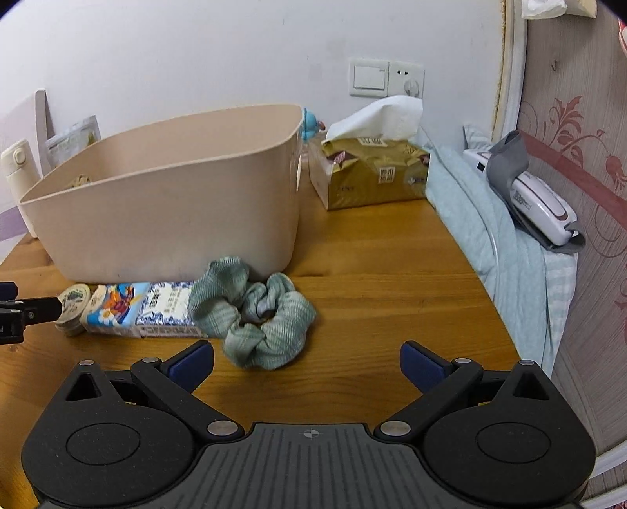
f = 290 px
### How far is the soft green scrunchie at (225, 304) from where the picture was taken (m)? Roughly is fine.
0.18 m

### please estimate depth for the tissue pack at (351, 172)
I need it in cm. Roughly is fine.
31 cm

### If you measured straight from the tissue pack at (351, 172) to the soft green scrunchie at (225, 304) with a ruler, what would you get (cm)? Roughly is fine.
21 cm

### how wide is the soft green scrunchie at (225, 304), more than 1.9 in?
Yes

